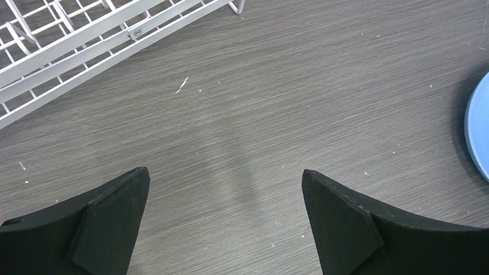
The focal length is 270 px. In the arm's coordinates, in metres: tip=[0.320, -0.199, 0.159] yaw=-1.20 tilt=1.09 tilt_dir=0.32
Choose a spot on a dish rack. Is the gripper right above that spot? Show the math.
Dish rack: at (62, 51)
Going straight down, the gripper lands at: (212, 187)
Error right in the picture ≈ -0.116 m
Error up in the picture ≈ 0.093 m
Picture right, in the arm's axes = (cos(yaw), sin(yaw)) = (cos(-1.20), sin(-1.20)) = (0.362, -0.932)
Picture up, in the arm's axes = (-sin(yaw), cos(yaw)) = (0.932, 0.362)
Move = error right × picture right + error up × picture up = -0.116 × (0.362, -0.932) + 0.093 × (0.932, 0.362) = (0.045, 0.142) m
Target = tip + move = (0.320, -0.199) + (0.045, 0.142) = (0.365, -0.057) m
Distance to move = √(0.045² + 0.142²) = 0.149 m
Lined up (within 0.02 m)? 0.149 ≥ 0.02, so no
